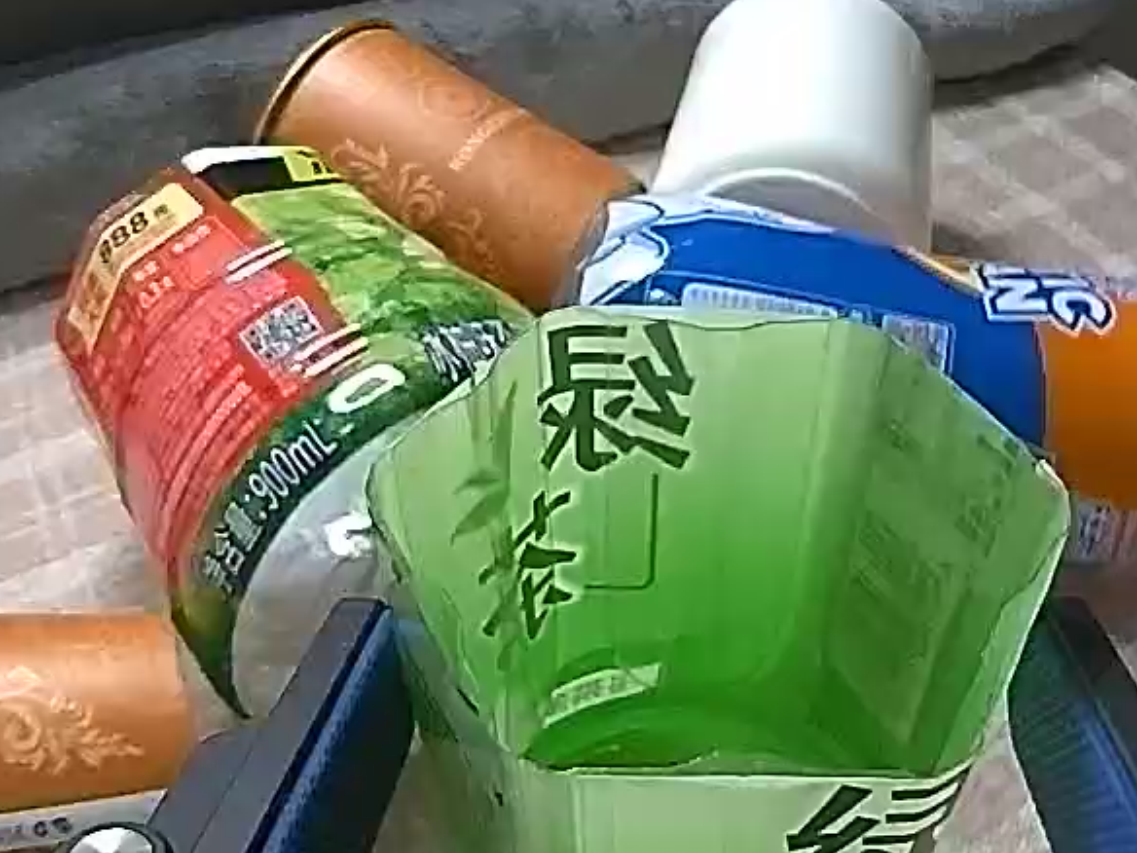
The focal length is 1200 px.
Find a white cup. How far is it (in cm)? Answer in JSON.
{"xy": [806, 100], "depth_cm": 27.8}
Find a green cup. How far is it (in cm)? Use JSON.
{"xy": [719, 583], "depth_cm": 13.2}
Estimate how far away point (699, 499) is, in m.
0.126
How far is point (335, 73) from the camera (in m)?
0.270
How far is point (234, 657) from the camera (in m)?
0.159
